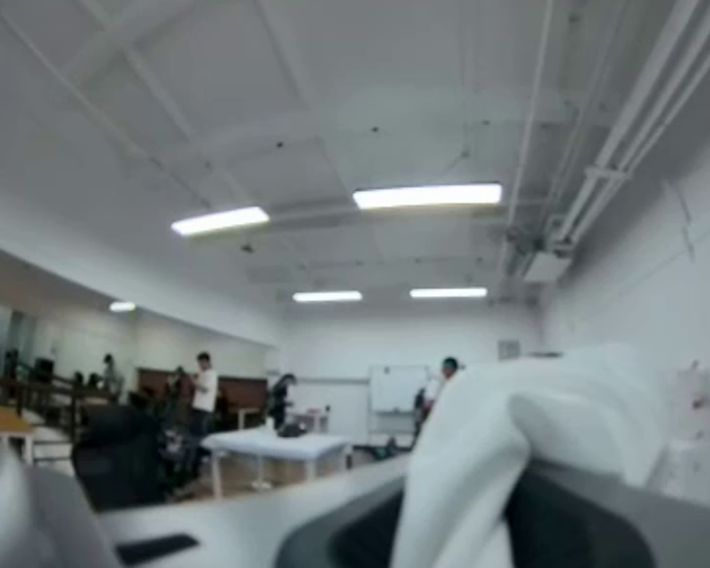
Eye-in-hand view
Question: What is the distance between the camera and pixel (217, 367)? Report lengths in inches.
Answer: 239.8 inches

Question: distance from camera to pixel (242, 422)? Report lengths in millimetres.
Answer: 6184 millimetres

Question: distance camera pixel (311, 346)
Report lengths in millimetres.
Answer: 6698 millimetres

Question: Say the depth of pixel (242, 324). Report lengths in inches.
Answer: 234.5 inches

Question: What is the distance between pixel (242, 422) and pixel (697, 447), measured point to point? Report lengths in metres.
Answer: 7.239 metres

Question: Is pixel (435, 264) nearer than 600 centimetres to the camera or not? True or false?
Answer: true

